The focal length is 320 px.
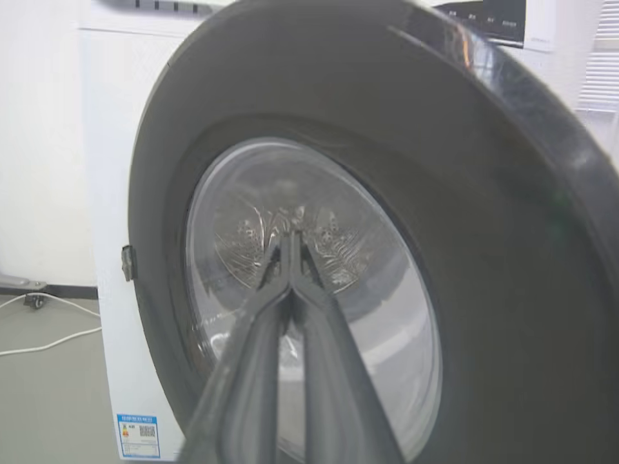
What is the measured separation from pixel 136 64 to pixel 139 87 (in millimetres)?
27

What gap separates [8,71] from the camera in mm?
808

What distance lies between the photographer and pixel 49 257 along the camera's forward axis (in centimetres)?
101.6

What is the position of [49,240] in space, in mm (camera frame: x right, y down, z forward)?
(-866, 28, 996)

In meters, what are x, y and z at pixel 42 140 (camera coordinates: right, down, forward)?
(-0.802, -0.275, 0.888)

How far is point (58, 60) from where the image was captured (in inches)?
32.31

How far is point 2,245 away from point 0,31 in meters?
0.657

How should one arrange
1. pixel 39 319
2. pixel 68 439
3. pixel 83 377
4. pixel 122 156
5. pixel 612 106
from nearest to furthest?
1. pixel 122 156
2. pixel 68 439
3. pixel 83 377
4. pixel 39 319
5. pixel 612 106

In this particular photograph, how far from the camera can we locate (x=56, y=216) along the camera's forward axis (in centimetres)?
97.3

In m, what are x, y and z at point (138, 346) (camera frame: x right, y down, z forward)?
(-0.269, 0.180, 0.485)

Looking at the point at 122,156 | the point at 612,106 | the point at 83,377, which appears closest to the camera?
the point at 122,156

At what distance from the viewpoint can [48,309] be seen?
1009mm

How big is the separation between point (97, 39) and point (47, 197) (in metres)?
0.843

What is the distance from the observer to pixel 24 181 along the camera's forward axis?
919 millimetres

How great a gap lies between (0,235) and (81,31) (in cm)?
101.0

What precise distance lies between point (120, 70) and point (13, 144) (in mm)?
842

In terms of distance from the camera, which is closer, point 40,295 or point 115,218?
point 115,218

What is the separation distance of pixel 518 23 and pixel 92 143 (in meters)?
0.569

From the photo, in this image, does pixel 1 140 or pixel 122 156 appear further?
pixel 1 140

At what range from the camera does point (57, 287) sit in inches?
41.57

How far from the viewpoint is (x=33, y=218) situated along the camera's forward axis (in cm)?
96.4

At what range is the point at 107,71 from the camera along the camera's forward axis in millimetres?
360

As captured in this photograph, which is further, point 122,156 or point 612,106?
point 612,106
